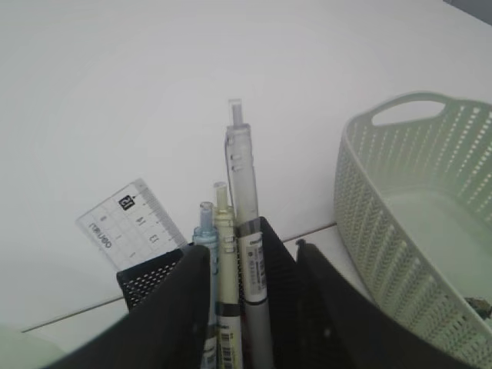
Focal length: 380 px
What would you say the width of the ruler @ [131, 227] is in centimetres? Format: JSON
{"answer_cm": 3}

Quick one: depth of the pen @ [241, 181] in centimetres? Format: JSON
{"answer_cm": 16}

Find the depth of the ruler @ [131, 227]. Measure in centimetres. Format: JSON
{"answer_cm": 15}

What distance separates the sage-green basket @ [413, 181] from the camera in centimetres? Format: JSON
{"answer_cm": 35}

